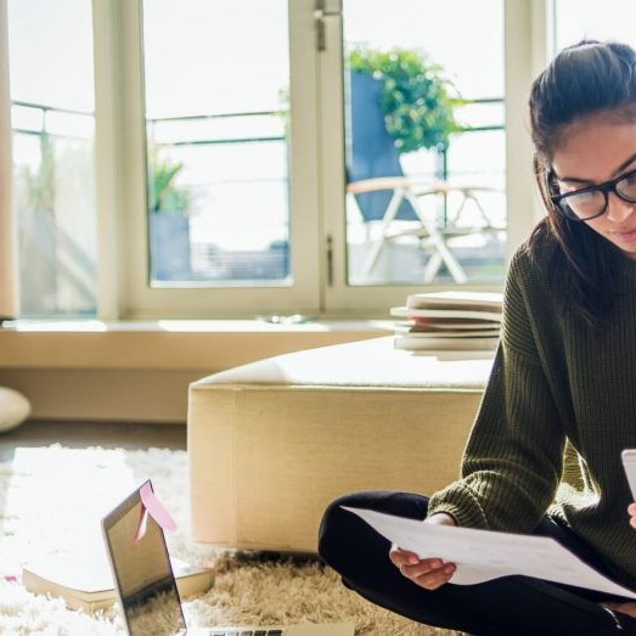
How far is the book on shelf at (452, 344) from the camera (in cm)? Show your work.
Edge pixels: (394, 343), (497, 345)
True size ≈ 21.9 cm
Size in pixels = √((497 - 394)² + (345 - 343)²) = 103 px
Focal length ≈ 1150 px
Depth = focal length × true size / size in pixels = 1150 × 21.9 / 103 = 244.5 cm
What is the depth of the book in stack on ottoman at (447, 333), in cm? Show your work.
Edge pixels: (397, 332), (499, 333)
True size ≈ 21.7 cm
Size in pixels = √((499 - 397)² + (333 - 332)²) = 102 px
Depth = focal length × true size / size in pixels = 1150 × 21.7 / 102 = 244.7 cm
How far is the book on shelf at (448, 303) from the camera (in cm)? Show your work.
Edge pixels: (406, 299), (503, 303)
True size ≈ 20.7 cm
Size in pixels = √((503 - 406)² + (303 - 299)²) = 97 px
Depth = focal length × true size / size in pixels = 1150 × 20.7 / 97 = 245.4 cm
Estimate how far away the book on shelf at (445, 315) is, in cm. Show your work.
Edge pixels: (388, 312), (502, 319)
True size ≈ 24.2 cm
Size in pixels = √((502 - 388)² + (319 - 312)²) = 114 px
Depth = focal length × true size / size in pixels = 1150 × 24.2 / 114 = 244.1 cm
